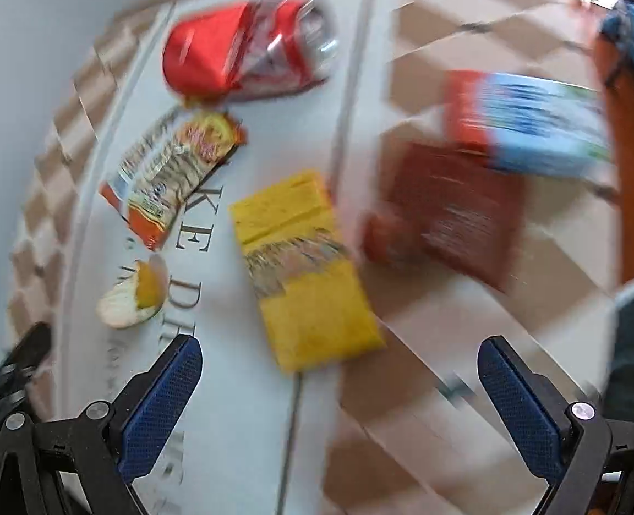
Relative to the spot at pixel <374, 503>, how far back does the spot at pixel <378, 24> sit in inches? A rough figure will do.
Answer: It's 2 inches farther away.
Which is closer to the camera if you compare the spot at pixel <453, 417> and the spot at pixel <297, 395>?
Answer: Looks like the spot at pixel <453, 417>.
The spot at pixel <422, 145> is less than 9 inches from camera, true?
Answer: Yes.
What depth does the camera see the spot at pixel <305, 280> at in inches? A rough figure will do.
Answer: The depth is 7 inches.
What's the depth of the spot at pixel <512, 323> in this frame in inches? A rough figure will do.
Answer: It's roughly 6 inches from the lens.
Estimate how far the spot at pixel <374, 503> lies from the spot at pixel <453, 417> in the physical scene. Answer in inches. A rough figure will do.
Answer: I'd say 3 inches.
